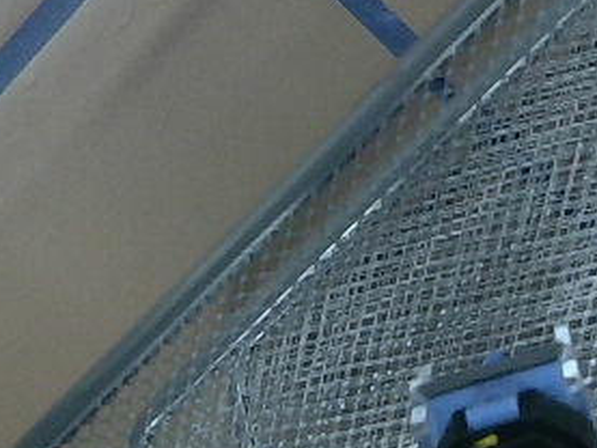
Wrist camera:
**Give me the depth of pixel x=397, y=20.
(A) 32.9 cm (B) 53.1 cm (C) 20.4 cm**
(A)

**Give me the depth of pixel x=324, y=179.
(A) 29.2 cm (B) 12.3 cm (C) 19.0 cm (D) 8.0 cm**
(C)

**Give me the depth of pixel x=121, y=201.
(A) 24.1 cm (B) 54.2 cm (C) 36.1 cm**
(C)

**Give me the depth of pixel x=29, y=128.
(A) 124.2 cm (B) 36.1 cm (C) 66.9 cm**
(B)

